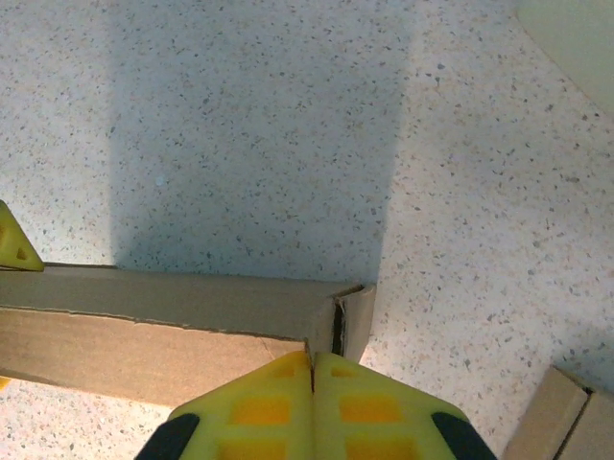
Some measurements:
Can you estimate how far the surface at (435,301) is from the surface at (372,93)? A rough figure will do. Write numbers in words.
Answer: one hundred forty-five millimetres
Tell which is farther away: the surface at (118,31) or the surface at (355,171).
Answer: the surface at (118,31)
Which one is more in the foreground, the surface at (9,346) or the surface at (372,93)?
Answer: the surface at (9,346)
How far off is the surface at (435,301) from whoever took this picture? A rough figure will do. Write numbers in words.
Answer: two hundred thirty-nine millimetres
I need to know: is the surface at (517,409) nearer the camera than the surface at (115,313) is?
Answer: nope
